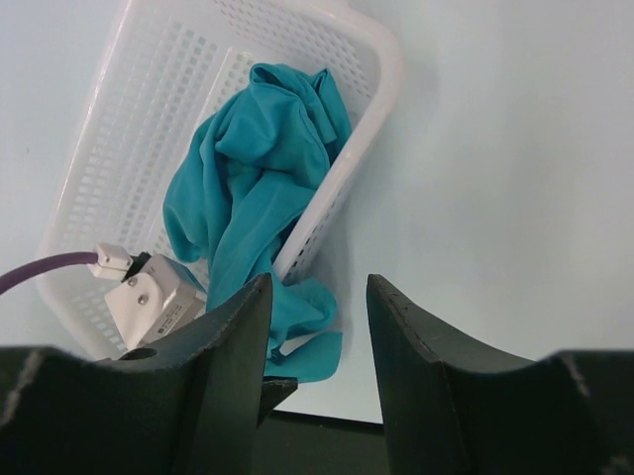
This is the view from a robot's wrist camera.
Query: Could you estimate how far the spot at pixel (443,194) is from the camera (mm)? A rough figure will do. Number only.
Result: 333
Query: Let me know the depth of the spot at pixel (618,272). Give it in mm. A rough figure will do. Number only.
Result: 288
Query: What is the depth value of the spot at pixel (298,451) (mm)? A rough figure will do. Number only.
Result: 391
Query: Need depth of the spot at pixel (257,349) from the camera. Give it in mm. A rough figure will do. Number only.
Result: 117
Query: Not the pixel distance, the real one: how far is the spot at pixel (443,194) from the spot at pixel (257,349) (mm)? A rough figure will do. Number only.
Result: 259
Query: Determine whether the spot at pixel (404,188) is located at a distance greater than 810 millimeters from the camera. Return a boolean.
Result: False
Query: Is it the case that the spot at pixel (190,262) lies farther from the camera than the spot at pixel (257,202)? Return a boolean.
Result: True
Query: Give an estimate of the distance between the spot at pixel (257,202) and the spot at pixel (298,451). Give it in mm. A rough figure will do. Number only.
Result: 263
